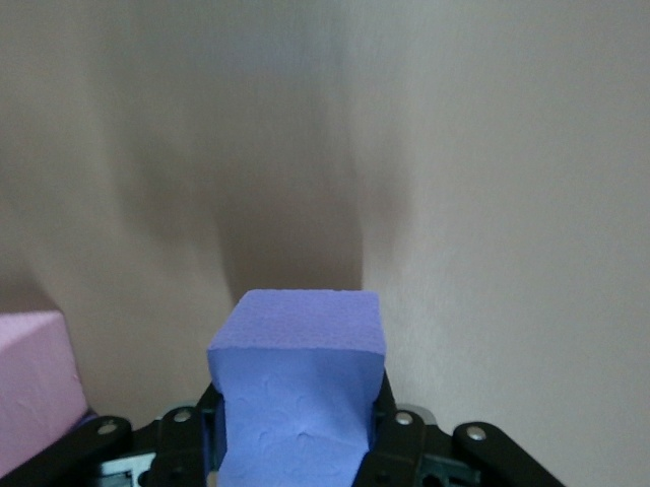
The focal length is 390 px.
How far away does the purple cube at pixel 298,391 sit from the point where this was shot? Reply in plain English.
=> In camera coordinates, the purple cube at pixel 298,391 has a depth of 12.4 cm.
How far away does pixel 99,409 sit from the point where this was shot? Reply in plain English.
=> In camera coordinates, pixel 99,409 has a depth of 23.2 cm.
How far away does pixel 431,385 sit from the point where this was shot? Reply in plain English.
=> In camera coordinates, pixel 431,385 has a depth of 21.9 cm.
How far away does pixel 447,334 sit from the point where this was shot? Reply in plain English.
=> In camera coordinates, pixel 447,334 has a depth of 21.1 cm.
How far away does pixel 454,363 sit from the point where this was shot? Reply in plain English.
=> In camera coordinates, pixel 454,363 has a depth of 21.5 cm.
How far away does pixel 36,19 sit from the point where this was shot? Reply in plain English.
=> In camera coordinates, pixel 36,19 has a depth of 17.9 cm.
